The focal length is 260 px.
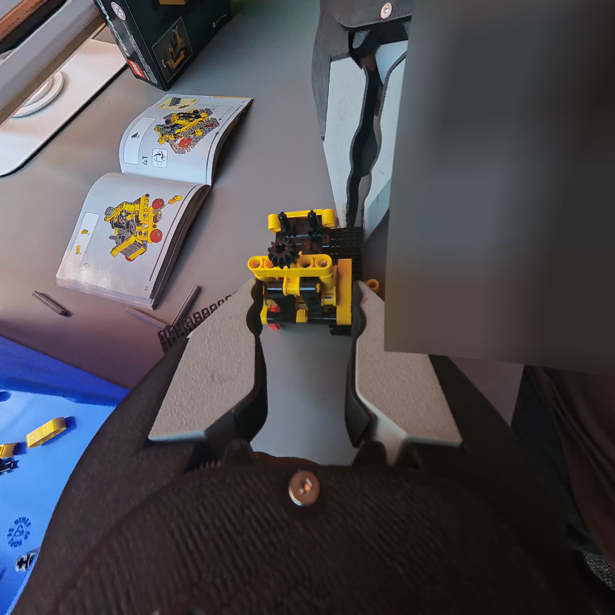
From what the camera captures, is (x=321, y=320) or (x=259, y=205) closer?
(x=321, y=320)

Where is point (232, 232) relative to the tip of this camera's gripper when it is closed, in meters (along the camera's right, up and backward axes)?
(-0.063, 0.048, -0.064)

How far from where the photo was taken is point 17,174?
279 millimetres

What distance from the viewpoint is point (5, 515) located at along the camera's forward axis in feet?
0.526

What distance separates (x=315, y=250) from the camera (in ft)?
0.481

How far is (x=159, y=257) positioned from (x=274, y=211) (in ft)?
0.326

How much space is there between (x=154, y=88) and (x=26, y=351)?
1.018 feet

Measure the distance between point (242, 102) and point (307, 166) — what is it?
0.372ft

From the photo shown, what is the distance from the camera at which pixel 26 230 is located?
24.8 cm

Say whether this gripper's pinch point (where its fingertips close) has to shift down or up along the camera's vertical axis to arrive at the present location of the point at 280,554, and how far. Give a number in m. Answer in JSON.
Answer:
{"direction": "down", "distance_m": 0.055}

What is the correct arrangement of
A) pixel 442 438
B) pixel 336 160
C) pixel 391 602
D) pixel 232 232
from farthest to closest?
1. pixel 232 232
2. pixel 336 160
3. pixel 442 438
4. pixel 391 602

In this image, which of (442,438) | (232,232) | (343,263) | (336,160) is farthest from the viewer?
(232,232)

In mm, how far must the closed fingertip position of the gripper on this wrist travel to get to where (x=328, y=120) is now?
106

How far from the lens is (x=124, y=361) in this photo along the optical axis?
189mm

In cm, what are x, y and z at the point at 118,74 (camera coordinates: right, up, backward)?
(-23.4, 28.9, -31.9)

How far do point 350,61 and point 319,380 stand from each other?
19.0cm

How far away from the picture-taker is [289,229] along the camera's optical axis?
148mm

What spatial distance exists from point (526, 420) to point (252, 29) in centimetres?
53.9

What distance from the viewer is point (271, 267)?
0.124 m

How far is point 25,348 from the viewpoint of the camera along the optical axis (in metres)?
0.187

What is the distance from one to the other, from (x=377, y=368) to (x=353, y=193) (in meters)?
0.137

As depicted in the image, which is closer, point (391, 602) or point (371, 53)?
point (391, 602)

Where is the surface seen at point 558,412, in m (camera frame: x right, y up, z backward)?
(0.249, -0.104, -0.255)

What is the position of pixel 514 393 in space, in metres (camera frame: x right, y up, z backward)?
(0.120, -0.050, -0.149)

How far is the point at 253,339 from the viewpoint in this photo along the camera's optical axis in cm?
9.3

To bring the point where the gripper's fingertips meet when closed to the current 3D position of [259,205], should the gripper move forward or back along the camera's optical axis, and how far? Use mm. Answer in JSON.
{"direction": "forward", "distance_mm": 69}

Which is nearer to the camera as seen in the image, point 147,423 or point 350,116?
point 147,423
